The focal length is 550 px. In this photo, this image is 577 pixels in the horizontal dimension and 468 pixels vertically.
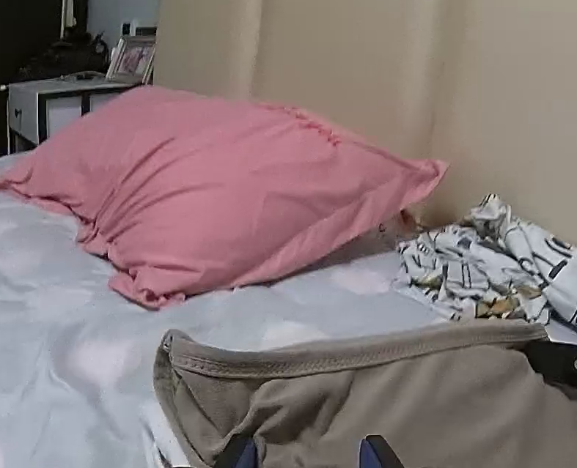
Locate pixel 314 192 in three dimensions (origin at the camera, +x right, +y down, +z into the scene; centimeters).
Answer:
(3.0, -4.8, 64.3)

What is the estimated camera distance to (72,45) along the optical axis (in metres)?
1.770

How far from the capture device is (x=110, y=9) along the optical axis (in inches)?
71.50

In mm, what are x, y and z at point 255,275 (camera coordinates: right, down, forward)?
(-37, 45, 605)

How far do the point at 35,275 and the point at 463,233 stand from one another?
541 mm

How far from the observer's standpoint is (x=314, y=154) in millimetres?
669

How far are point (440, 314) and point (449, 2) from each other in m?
0.473

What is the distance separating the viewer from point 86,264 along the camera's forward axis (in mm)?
640

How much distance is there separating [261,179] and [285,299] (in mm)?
146

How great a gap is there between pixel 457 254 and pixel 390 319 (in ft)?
0.540

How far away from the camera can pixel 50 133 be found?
135.3cm

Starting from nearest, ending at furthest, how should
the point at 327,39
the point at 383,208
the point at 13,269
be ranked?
1. the point at 13,269
2. the point at 383,208
3. the point at 327,39

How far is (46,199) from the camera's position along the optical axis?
857 millimetres

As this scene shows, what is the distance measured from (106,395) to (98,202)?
1.329ft

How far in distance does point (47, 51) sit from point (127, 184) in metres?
1.360

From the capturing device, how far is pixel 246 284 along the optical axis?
23.74 inches

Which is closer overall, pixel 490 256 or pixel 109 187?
pixel 490 256

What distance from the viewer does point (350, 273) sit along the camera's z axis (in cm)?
66.2

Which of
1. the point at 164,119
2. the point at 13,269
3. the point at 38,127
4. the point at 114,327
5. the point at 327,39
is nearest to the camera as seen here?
the point at 114,327

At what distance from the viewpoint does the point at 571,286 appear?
57.4 centimetres

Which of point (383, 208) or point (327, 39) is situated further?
point (327, 39)

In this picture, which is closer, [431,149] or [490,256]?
[490,256]

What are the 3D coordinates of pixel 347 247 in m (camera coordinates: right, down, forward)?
(0.080, 0.018, 0.738)
